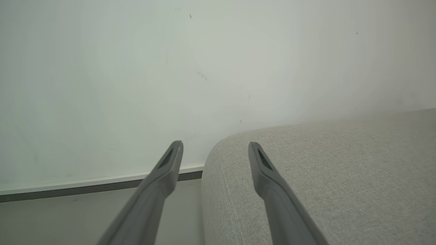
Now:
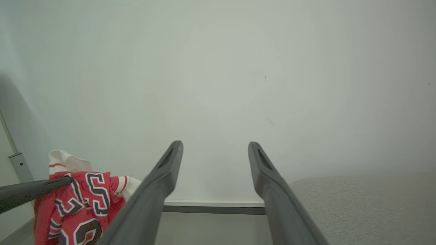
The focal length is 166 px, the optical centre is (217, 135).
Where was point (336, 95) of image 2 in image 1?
[270, 42]
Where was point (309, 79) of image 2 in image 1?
[242, 21]
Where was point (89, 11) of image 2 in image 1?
out of view
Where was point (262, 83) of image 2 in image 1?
[187, 22]
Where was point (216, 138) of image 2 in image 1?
[137, 97]
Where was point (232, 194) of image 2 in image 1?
hidden
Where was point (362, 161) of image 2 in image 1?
[294, 115]
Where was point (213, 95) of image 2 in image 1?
[123, 36]
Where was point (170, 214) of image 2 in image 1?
[97, 193]
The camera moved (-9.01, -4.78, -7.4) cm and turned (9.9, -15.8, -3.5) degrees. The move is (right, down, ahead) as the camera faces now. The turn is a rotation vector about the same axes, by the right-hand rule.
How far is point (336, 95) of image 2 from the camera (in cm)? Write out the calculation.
Match in image 1: (270, 42)
Lens distortion: small
Corrected for the turn = (270, 42) rotated by (-9.9, 15.8, 3.5) degrees = (325, 72)
Parallax in y = 72 - 95 = -23 px
Pixels from centre = 72 - 135 = -63 px
Depth = (focal length · move down - pixels from centre · move ahead) / parallax = (166 · (-4.78) - (-63) · (-7.4)) / (-23) = (-793.48 - 466.2) / (-23) = -1259.68 / (-23) = 54.8 cm
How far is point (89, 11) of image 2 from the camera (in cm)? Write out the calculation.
Match in image 1: out of view, so can't triangulate
Depth ≈ 57.0 cm
